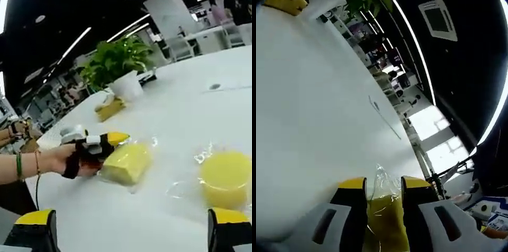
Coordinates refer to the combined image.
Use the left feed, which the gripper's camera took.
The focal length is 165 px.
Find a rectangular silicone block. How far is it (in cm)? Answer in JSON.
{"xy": [128, 163], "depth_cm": 30.9}
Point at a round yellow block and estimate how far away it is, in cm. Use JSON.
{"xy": [226, 179], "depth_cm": 17.4}
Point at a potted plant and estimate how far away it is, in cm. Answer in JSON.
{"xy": [118, 68], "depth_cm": 70.5}
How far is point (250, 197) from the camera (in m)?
0.167
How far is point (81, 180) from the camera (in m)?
0.430
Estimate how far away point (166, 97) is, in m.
0.602
